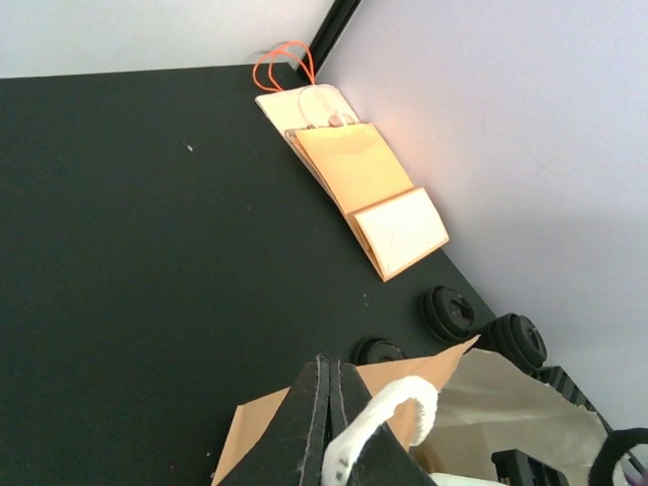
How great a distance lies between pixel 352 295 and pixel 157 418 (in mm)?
279

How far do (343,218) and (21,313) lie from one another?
40.8 centimetres

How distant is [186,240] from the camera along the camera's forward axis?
1.481 ft

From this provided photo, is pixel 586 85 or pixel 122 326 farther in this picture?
pixel 586 85

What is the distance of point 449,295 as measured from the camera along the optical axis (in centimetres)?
58.7

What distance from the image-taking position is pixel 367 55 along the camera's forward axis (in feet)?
2.354

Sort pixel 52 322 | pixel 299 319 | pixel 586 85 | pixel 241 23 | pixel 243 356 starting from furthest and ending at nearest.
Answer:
pixel 241 23, pixel 586 85, pixel 299 319, pixel 243 356, pixel 52 322

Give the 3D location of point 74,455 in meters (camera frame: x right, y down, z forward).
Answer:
(-0.195, 0.163, 0.306)

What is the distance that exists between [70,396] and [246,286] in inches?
7.78

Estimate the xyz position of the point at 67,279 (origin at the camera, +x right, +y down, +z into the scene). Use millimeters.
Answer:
(-240, 32, 367)

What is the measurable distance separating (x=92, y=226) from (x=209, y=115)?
0.812ft

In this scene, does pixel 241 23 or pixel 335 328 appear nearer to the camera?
pixel 335 328

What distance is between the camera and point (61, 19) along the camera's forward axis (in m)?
0.425

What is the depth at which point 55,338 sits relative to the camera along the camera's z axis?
13.33 inches

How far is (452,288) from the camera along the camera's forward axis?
2.155ft

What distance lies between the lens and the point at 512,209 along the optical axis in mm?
651

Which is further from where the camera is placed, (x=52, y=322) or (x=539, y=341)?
(x=539, y=341)

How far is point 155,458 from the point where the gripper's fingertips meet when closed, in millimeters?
313

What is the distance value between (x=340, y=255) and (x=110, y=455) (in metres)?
0.351

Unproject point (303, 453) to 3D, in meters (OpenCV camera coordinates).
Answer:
(-0.003, 0.029, 0.056)

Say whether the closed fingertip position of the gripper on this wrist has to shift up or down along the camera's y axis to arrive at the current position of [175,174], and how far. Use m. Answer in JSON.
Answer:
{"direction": "up", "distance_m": 0.121}

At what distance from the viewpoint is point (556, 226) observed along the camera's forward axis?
61.8 cm

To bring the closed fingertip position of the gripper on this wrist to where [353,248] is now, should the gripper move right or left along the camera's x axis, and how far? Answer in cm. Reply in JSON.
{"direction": "right", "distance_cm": 4.1}

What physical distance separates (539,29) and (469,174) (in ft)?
0.746

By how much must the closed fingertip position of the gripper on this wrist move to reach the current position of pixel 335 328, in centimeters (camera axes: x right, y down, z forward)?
(1.2, 7.0, 39.9)

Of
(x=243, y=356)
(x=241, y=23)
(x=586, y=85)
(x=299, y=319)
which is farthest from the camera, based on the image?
(x=241, y=23)

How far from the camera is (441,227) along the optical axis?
0.713 m
